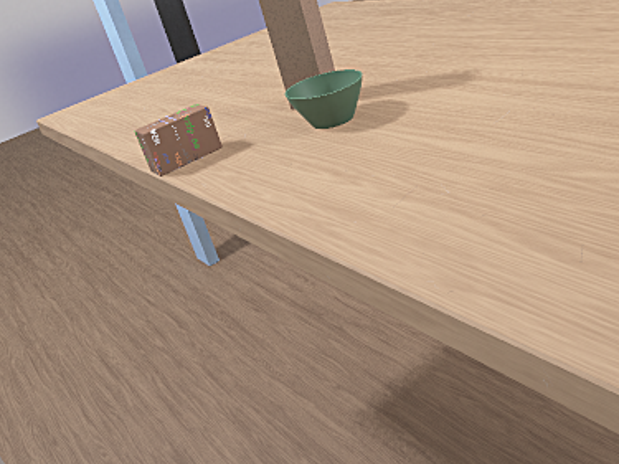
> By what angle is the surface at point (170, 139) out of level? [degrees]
about 90 degrees
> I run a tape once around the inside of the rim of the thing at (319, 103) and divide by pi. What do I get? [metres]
about 0.09 m
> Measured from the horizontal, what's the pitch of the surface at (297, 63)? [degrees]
about 90 degrees
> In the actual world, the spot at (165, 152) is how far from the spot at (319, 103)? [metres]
about 0.18 m
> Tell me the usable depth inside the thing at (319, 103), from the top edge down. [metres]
about 0.04 m
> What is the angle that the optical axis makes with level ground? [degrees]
about 27 degrees
